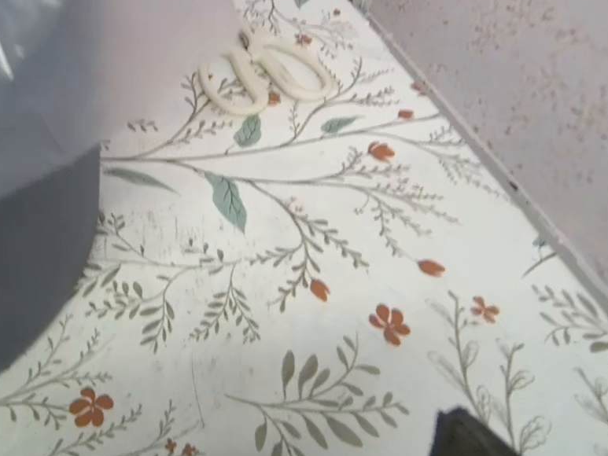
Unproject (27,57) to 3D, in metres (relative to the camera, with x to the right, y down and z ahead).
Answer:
(-0.050, -0.029, 0.085)

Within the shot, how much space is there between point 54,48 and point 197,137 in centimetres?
20.9

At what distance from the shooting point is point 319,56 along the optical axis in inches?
14.68

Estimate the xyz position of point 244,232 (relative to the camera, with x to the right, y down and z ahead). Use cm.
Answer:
(-3.1, 0.1, 26.2)

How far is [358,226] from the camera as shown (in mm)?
281

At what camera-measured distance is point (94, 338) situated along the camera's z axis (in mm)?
212

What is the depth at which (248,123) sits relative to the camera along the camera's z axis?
1.023 feet

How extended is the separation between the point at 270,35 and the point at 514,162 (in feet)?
0.60

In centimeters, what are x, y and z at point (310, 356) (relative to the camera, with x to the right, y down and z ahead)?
(0.0, 4.8, 23.3)

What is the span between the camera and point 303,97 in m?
0.33

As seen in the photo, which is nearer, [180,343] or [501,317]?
[180,343]

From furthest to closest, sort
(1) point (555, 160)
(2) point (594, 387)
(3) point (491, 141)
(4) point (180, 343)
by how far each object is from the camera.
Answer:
(3) point (491, 141)
(1) point (555, 160)
(2) point (594, 387)
(4) point (180, 343)

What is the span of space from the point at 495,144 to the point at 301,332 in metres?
0.24

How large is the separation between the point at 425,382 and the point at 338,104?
16.6cm

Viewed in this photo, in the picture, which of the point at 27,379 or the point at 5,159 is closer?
the point at 5,159

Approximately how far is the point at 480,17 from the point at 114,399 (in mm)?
349

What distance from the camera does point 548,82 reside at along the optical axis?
36.5cm

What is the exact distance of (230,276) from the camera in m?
0.25

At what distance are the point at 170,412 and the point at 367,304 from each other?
0.10 meters

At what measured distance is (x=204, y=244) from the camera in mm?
252

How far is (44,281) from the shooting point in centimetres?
18.5

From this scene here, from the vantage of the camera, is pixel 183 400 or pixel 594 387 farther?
pixel 594 387

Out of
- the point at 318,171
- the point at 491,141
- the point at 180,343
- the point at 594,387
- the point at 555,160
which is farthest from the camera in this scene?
the point at 491,141
